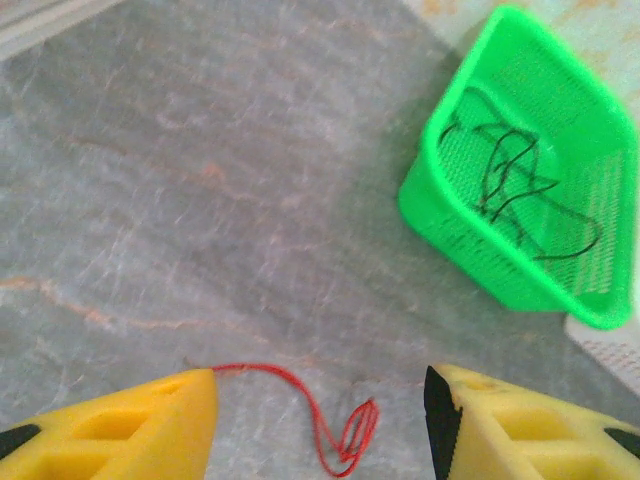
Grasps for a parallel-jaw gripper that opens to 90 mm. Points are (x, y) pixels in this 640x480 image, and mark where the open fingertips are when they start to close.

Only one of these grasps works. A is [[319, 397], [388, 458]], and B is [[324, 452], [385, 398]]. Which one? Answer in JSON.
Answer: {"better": "A", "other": "slips"}

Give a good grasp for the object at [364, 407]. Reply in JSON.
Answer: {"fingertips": [[324, 397], [387, 449]]}

